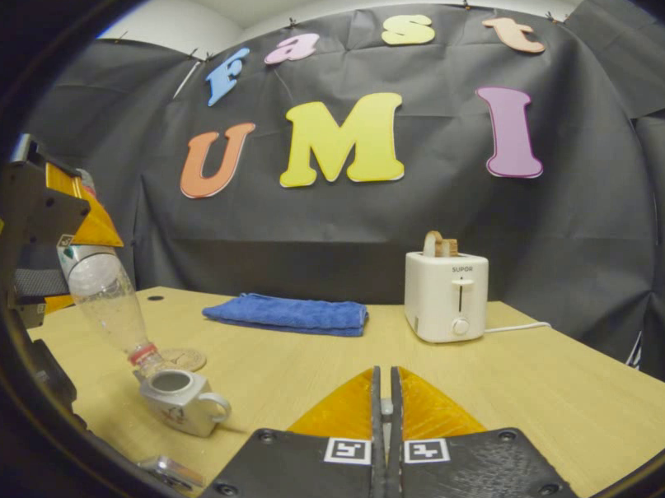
Would the spot at pixel x=473, y=272 be farther from the viewpoint than the spot at pixel x=468, y=76? no
So how far away from us is the spot at pixel x=547, y=372 in this picture? approximately 24.3 cm
depth of the spot at pixel x=194, y=143 approximately 91.3 cm
